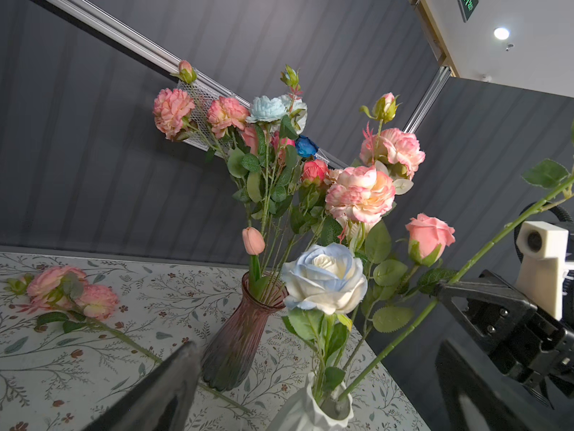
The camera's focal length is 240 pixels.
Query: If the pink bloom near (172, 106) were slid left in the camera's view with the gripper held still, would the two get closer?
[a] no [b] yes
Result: [a] no
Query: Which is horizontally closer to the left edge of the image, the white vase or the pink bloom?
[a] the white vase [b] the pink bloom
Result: [b] the pink bloom
